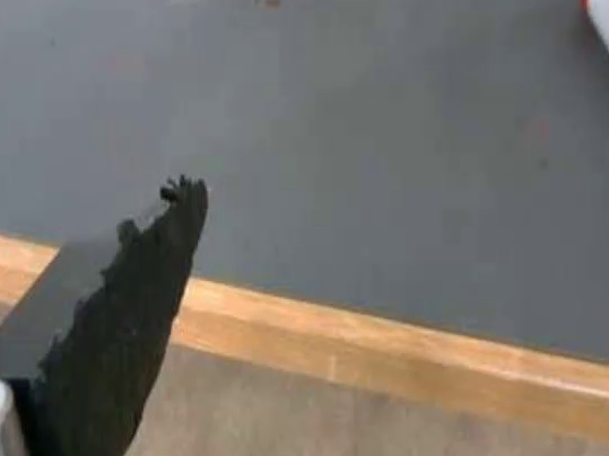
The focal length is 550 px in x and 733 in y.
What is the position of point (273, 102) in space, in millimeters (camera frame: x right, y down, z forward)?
(-17, -56, 328)

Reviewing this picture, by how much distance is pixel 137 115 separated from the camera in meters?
0.33

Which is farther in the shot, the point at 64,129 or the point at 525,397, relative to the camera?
the point at 64,129

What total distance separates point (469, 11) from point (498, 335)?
22.7 centimetres

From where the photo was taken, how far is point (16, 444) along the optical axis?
3.07 inches

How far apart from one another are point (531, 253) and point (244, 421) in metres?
0.95

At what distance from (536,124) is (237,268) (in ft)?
0.58

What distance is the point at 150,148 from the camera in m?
0.31

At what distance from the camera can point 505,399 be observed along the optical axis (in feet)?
0.70

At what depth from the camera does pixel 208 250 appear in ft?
0.85

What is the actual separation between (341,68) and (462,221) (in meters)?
0.13

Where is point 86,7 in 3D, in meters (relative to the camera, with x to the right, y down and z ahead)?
(-0.155, -0.120, 0.420)

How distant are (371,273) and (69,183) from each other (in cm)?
16.0

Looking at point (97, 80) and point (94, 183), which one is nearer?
point (94, 183)

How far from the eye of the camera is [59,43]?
15.30 inches

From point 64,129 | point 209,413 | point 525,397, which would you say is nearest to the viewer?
point 525,397

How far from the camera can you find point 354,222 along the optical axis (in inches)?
10.29

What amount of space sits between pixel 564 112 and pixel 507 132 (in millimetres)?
40

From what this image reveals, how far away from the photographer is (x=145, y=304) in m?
0.11

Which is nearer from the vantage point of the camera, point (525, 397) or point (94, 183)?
point (525, 397)

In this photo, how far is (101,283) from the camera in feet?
0.31

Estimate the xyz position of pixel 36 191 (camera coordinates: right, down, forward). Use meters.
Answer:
(-0.132, -0.014, 0.296)

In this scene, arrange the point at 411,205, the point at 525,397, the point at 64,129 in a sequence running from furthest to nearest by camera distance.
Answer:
the point at 64,129, the point at 411,205, the point at 525,397
